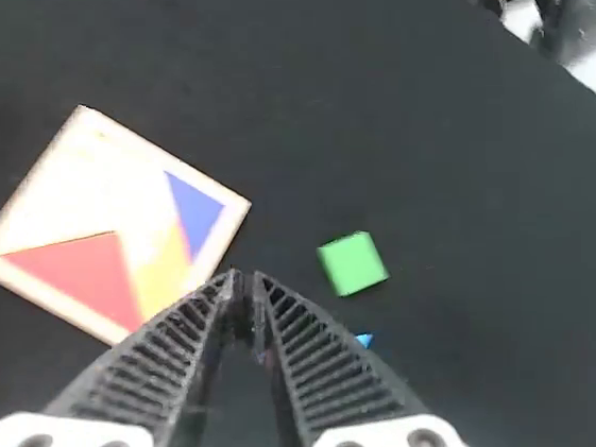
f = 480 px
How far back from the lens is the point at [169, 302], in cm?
approx. 30.3 cm

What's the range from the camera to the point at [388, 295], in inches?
approx. 13.6 in

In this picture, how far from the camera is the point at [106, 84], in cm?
approx. 31.9 cm

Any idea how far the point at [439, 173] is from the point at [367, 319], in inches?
approx. 5.0 in

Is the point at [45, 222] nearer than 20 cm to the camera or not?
no

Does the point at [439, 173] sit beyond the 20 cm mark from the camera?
yes

